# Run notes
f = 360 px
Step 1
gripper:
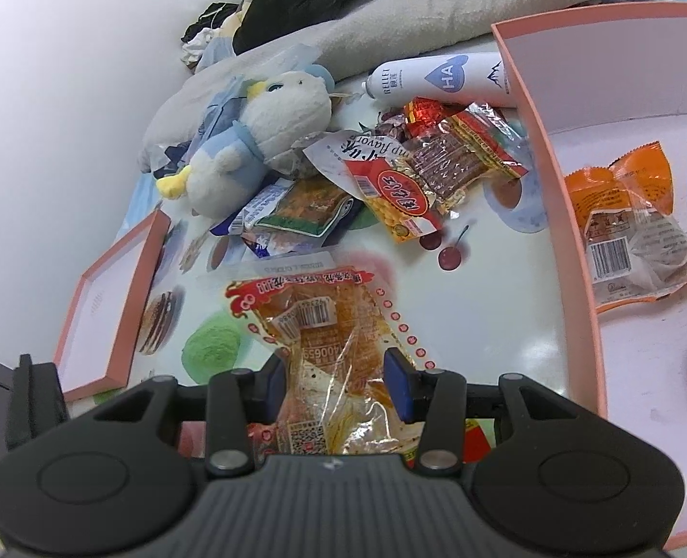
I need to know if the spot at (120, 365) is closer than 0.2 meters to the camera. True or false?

False.

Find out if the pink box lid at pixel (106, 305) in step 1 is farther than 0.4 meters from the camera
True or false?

True.

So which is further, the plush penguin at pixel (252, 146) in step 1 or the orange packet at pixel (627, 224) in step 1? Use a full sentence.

In terms of distance to the camera, between the plush penguin at pixel (252, 146) in step 1 and the orange packet at pixel (627, 224) in step 1 the larger belongs to the plush penguin.

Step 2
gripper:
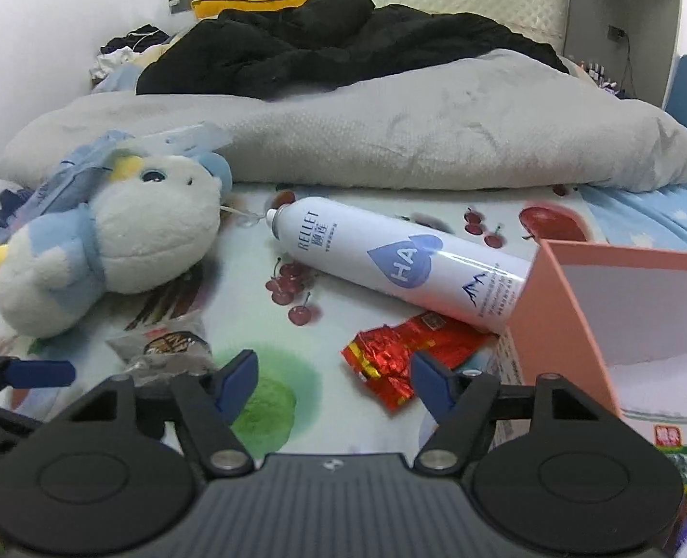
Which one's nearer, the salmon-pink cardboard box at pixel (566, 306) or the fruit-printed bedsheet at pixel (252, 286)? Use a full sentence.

The nearer to the camera, of the salmon-pink cardboard box at pixel (566, 306) and the fruit-printed bedsheet at pixel (252, 286), is the salmon-pink cardboard box.

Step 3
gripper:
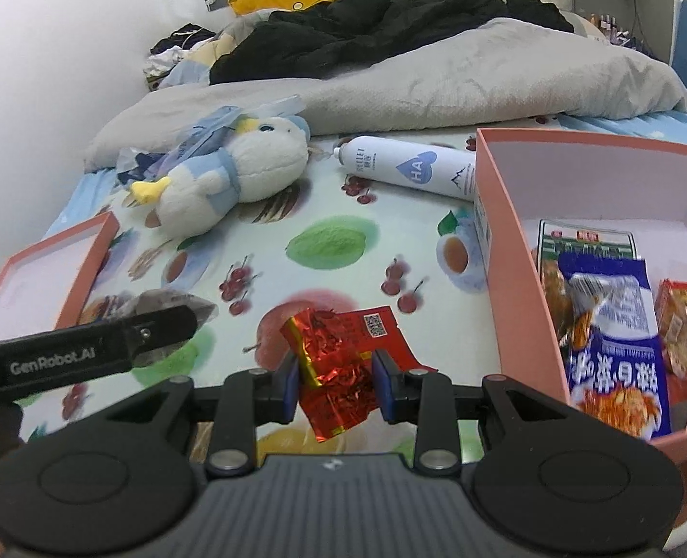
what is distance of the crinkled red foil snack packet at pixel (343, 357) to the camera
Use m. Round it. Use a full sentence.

Relative to the camera, the crinkled red foil snack packet at pixel (343, 357) sits at a depth of 0.13 meters.

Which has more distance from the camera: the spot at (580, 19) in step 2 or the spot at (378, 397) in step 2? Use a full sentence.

Comparing the spot at (580, 19) in step 2 and the spot at (378, 397) in step 2, the more distant object is the spot at (580, 19) in step 2.

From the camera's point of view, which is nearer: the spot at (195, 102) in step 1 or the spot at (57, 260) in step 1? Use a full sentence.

Of the spot at (195, 102) in step 1 and the spot at (57, 260) in step 1, nearest the camera position is the spot at (195, 102) in step 1.

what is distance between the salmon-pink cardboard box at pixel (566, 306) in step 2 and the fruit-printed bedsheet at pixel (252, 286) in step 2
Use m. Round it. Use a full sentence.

The straight-line distance between the salmon-pink cardboard box at pixel (566, 306) in step 2 and the fruit-printed bedsheet at pixel (252, 286) in step 2 is 0.24 meters.

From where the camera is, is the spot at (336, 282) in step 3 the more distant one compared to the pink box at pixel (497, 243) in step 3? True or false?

True.

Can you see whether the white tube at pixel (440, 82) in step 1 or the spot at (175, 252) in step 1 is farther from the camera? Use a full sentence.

In terms of distance to the camera, between the white tube at pixel (440, 82) in step 1 and the spot at (175, 252) in step 1 the larger belongs to the spot at (175, 252) in step 1.

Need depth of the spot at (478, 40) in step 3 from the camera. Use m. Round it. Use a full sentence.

Measured from the camera, the spot at (478, 40) in step 3 is 0.59 meters away.

